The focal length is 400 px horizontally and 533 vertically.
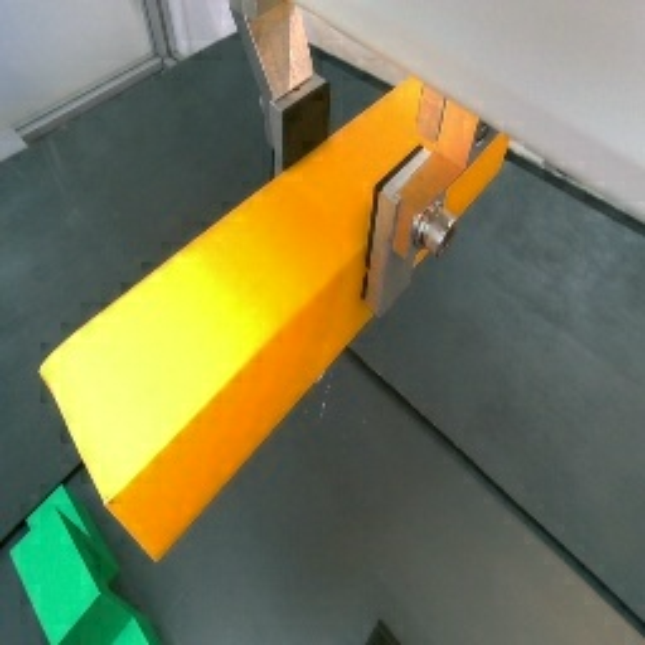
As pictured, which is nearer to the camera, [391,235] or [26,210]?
[391,235]

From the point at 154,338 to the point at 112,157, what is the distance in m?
0.34

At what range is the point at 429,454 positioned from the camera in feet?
1.27

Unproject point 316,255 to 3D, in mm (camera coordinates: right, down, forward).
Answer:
(0, -17, 132)

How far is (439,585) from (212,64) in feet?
1.50

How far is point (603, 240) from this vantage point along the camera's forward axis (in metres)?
0.34

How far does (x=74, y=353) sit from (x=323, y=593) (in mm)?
284

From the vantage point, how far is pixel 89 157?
1.237 feet

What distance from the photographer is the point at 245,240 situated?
0.13 meters

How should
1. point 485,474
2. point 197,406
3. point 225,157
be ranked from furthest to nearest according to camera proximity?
1. point 225,157
2. point 485,474
3. point 197,406

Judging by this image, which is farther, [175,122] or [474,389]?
[175,122]

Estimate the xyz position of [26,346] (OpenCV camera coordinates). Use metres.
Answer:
(-0.261, 0.014, 0.353)

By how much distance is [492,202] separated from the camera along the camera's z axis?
1.230ft

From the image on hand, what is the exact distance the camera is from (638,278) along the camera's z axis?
1.092 feet

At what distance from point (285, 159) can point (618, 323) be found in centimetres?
32.7

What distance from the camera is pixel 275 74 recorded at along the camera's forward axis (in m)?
0.14

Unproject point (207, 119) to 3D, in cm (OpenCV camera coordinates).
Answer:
(-11.9, -17.2, 43.8)

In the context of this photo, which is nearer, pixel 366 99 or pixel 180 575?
pixel 180 575

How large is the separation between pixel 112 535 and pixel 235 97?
14.46 inches

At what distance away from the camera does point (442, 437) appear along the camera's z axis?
0.40m

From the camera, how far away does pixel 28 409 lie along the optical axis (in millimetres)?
355

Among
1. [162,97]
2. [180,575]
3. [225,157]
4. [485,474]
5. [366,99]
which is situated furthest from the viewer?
[366,99]

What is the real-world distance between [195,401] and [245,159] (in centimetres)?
40.0
